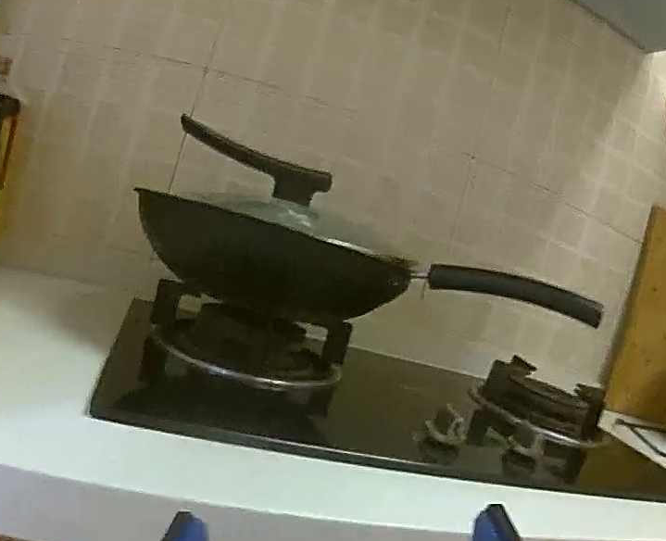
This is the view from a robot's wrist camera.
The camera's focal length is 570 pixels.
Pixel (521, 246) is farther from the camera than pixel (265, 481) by sixty-seven centimetres.
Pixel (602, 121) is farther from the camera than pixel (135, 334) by forty-five centimetres.
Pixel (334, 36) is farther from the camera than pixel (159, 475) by fifty-seven centimetres.
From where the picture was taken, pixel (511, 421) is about sixty-nine centimetres away.
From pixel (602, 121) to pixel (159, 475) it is one hundred six centimetres.
